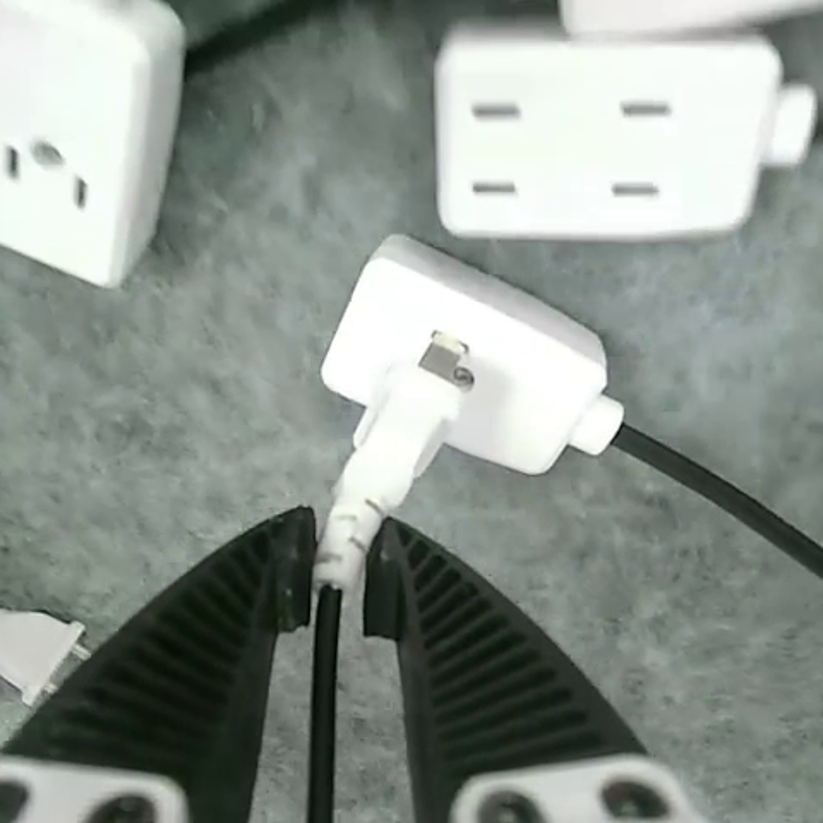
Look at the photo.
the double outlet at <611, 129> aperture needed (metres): 0.032
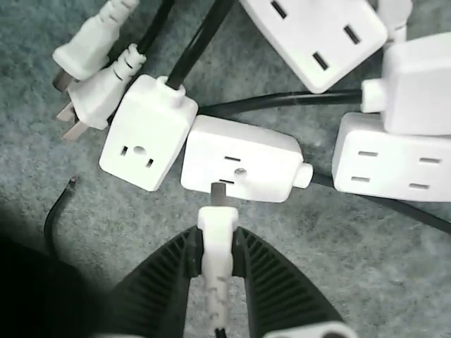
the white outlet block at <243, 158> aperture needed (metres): 0.035
